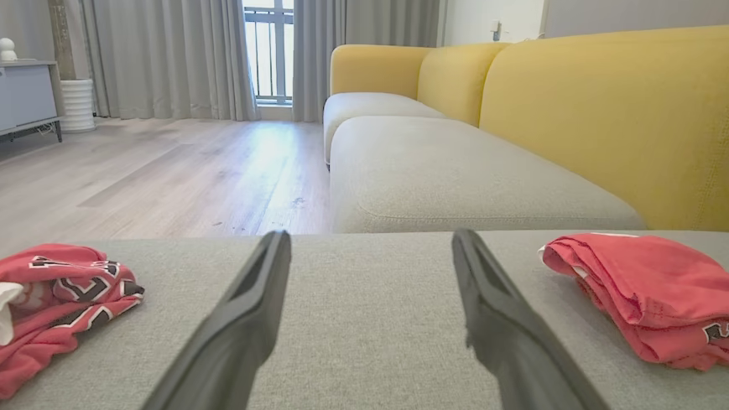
In this image, the depth of the point at (433, 105) is roughly 2.41 meters.
In this image, the depth of the point at (127, 18) is roughly 3.36 meters.
In this image, the depth of the point at (147, 341) is roughly 0.29 meters.
In this image, the depth of the point at (32, 6) is roughly 2.76 meters.
In this image, the depth of the point at (325, 173) is roughly 2.17 meters.
In this image, the depth of the point at (620, 150) is roughly 0.87 meters.
